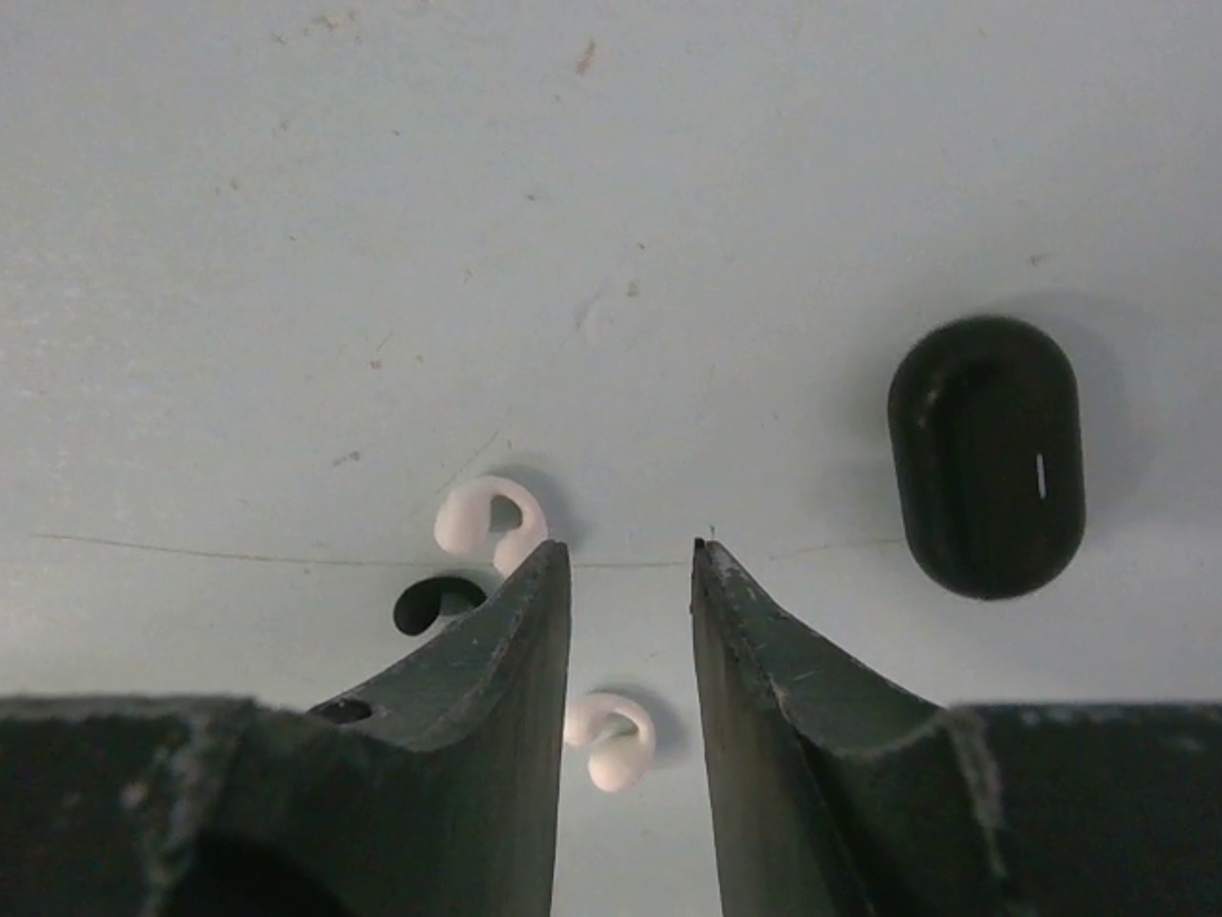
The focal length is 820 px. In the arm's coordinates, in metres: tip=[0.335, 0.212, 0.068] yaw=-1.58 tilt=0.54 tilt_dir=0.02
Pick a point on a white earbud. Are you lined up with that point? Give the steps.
White earbud: pixel (606, 717)
Spot straight below the gripper: (636, 454)
Offset right in the image ≈ -0.008 m
Offset up in the image ≈ -0.078 m
Image right, in the arm's axes = (cos(yaw), sin(yaw)) = (cos(-1.58), sin(-1.58)) = (-0.009, -1.000)
Image up, in the arm's axes = (-sin(yaw), cos(yaw)) = (1.000, -0.009)
Move = offset right * image right + offset up * image up = -0.008 * (-0.009, -1.000) + (-0.078) * (1.000, -0.009) = (-0.078, 0.009) m
Target = tip + move = (0.335, 0.212) + (-0.078, 0.009) = (0.257, 0.221) m
Distance to move = sqrt((-0.078)^2 + 0.009^2) = 0.079 m
Lined up (within 0.02 m)? 0.079 >= 0.02, so no
